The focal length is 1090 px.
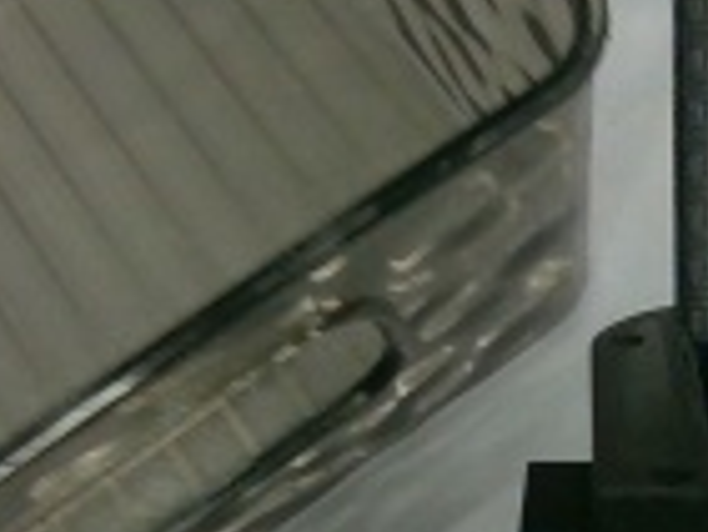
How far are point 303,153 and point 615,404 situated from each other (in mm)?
116

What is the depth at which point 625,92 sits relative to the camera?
18.8 centimetres

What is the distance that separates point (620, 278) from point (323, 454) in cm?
5.8

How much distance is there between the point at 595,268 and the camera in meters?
0.178

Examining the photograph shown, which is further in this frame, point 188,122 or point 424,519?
point 188,122

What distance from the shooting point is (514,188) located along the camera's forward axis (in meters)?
0.118

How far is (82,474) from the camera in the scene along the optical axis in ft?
0.370

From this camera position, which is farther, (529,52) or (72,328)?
(72,328)

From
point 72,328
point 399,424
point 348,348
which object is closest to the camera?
point 348,348

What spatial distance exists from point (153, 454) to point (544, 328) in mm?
72

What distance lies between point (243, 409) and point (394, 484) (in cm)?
5.3

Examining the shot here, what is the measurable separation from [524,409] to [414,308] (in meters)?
0.049

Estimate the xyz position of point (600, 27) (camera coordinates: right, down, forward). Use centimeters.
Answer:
(2.4, -2.3, 10.6)

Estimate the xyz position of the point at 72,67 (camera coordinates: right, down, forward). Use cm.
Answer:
(-4.7, -3.4, 20.8)

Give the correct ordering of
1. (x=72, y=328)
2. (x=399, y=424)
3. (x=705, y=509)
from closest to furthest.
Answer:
1. (x=705, y=509)
2. (x=399, y=424)
3. (x=72, y=328)

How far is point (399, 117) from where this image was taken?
0.192 metres

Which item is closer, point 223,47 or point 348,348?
point 348,348

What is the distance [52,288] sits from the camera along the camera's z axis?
19.4cm

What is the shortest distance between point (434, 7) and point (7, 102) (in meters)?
0.083

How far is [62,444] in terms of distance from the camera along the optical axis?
0.103 m

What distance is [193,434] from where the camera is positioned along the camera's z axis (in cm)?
12.3

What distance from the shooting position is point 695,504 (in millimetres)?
74

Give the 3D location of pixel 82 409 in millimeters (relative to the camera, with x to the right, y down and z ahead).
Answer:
(-23, 13, 102)
